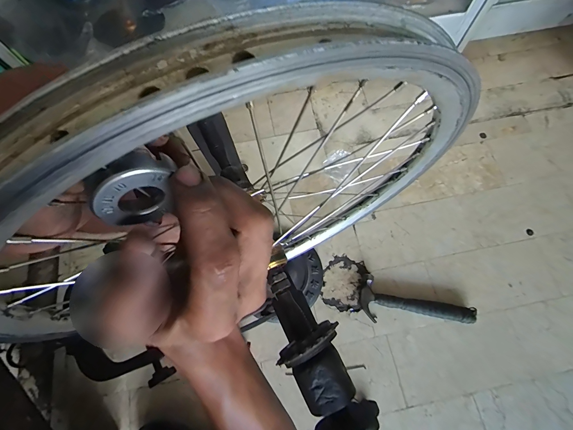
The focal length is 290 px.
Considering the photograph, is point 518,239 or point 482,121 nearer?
point 518,239

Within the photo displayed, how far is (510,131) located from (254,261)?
100.3 cm

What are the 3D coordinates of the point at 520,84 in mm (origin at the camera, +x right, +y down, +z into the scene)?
(727, -405, 901)

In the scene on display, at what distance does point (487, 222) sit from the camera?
76.3 centimetres

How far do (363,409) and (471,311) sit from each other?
571 mm

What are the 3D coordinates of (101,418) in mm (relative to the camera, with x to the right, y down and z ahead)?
(-402, 441, 628)

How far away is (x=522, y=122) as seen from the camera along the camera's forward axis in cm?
85.6

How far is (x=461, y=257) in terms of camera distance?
752 mm

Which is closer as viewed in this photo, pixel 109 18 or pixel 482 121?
pixel 109 18

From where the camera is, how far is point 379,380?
66.0cm

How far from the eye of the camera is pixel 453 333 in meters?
0.660

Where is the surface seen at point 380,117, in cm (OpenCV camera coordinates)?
(29.7, -30.8, 91.3)

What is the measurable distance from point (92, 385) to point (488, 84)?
1.350 metres

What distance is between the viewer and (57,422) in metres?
0.633

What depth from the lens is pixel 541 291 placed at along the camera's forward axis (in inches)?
27.89

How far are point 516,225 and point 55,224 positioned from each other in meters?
0.947

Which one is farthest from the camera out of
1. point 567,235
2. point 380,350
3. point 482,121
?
point 482,121

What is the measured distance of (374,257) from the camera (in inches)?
29.57

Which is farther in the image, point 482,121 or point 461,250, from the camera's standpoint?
point 482,121

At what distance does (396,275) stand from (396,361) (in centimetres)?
19.8

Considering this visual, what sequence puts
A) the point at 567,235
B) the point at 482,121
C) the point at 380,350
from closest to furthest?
1. the point at 380,350
2. the point at 567,235
3. the point at 482,121

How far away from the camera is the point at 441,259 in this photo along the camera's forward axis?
0.745 m

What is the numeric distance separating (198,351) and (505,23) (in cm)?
113.2
